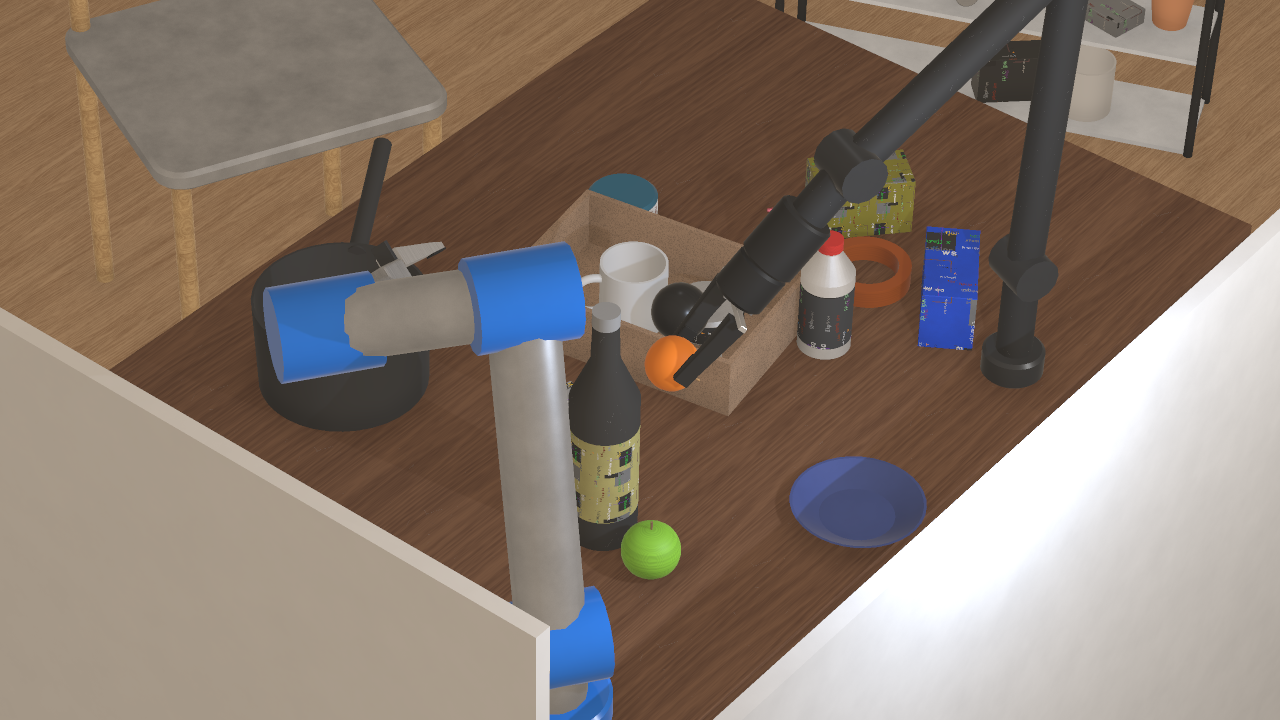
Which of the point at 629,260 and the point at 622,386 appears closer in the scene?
the point at 622,386

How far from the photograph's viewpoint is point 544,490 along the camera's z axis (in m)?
3.407

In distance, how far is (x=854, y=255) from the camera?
415.6 cm

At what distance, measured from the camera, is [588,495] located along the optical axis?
12.185 ft

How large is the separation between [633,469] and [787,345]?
0.393 meters

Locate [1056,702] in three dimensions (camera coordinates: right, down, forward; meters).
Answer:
(0.443, 0.364, 3.722)

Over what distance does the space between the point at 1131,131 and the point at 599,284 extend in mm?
1869

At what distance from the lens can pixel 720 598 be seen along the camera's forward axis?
370.8cm

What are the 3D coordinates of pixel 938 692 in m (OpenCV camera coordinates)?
(0.294, 0.327, 3.441)

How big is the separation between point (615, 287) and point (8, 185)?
1809mm

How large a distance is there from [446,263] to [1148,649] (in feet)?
3.087

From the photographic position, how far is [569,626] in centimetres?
346.6

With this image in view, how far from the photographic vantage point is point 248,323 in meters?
4.047

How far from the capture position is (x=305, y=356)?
337.3cm

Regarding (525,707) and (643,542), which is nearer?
(525,707)

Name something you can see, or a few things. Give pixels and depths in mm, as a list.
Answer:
- bottle (605, 437): 3658 mm
- box (949, 288): 4001 mm

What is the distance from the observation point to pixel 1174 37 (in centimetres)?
557.6
